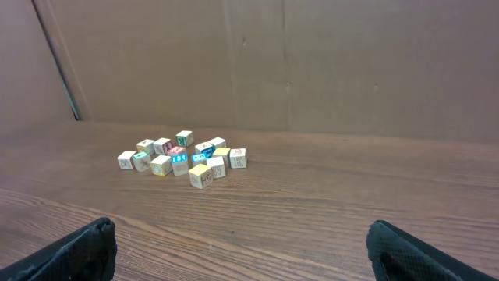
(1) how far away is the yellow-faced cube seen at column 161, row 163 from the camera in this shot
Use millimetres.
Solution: Around 502 millimetres.
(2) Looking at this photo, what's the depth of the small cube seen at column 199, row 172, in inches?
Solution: 17.8 inches.
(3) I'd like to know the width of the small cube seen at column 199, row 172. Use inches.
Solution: Approximately 1.6 inches.
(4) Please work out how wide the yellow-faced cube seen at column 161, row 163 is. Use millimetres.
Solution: 41 millimetres
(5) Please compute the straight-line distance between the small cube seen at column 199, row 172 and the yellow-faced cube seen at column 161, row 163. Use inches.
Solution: roughly 3.9 inches
